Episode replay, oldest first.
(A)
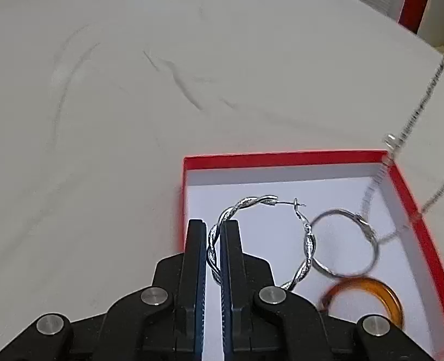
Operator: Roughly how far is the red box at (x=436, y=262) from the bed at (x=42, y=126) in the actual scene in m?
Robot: About 0.428 meters.
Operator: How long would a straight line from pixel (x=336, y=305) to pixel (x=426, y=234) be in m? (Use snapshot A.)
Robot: Around 0.097 meters.
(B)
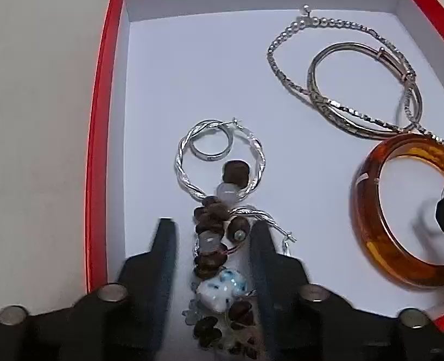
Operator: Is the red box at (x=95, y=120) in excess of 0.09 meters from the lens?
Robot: yes
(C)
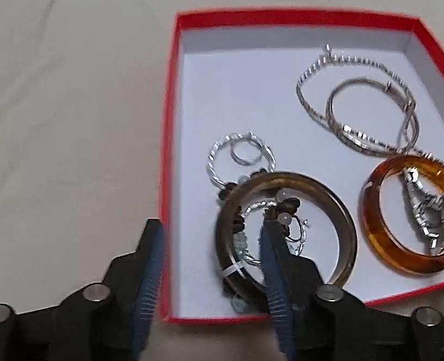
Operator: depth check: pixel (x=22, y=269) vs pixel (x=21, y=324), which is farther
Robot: Pixel (x=22, y=269), by depth.
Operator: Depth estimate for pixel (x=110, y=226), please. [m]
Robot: Depth: 0.181 meters.
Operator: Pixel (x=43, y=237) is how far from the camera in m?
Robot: I'd estimate 0.176 meters.
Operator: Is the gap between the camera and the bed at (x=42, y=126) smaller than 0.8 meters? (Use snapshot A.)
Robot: yes
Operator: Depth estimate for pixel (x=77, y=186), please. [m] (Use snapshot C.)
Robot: Its depth is about 0.193 meters.
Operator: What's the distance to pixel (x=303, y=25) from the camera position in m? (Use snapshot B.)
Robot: Its depth is about 0.189 meters.
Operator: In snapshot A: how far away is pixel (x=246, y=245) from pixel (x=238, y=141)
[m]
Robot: 0.125 meters
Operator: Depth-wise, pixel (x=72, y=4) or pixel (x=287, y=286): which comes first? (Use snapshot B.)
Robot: The closer one is pixel (x=287, y=286).
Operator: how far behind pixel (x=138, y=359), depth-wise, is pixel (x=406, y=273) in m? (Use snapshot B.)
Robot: Looks like 0.050 meters.
